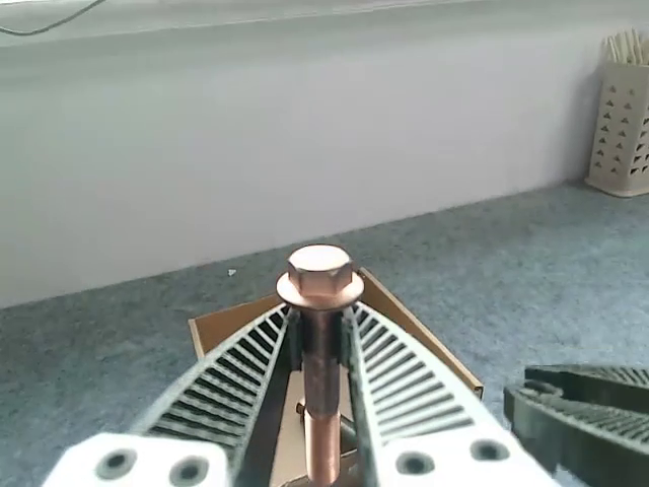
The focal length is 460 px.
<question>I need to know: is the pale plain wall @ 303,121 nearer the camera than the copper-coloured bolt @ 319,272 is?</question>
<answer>No.</answer>
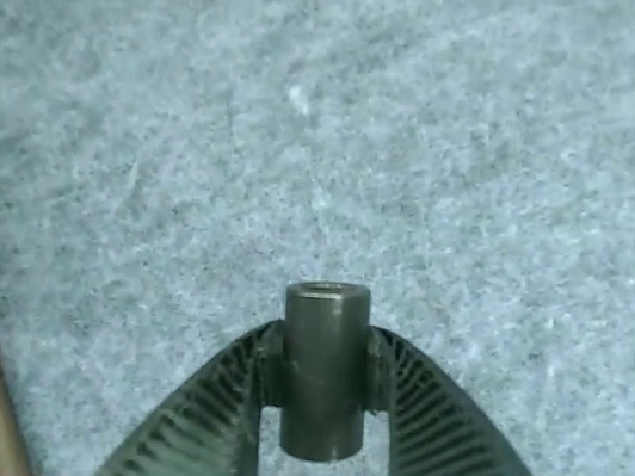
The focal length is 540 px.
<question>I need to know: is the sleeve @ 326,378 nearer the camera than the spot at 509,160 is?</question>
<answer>Yes.</answer>
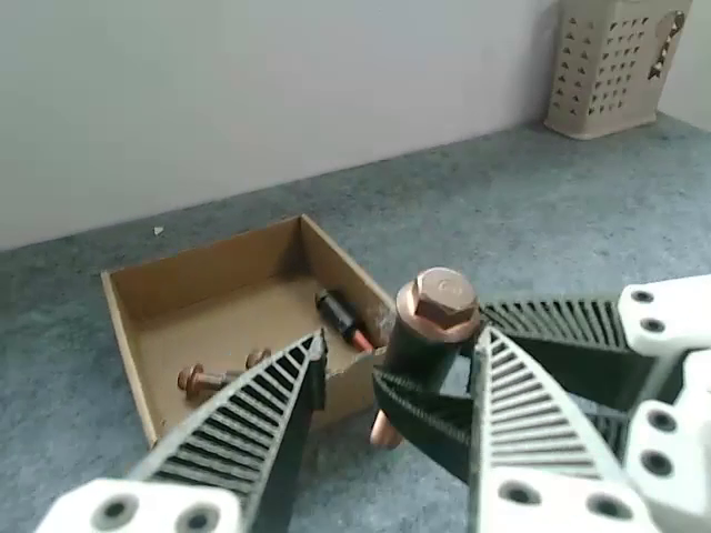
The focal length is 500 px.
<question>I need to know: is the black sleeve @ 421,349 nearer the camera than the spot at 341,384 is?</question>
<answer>Yes.</answer>
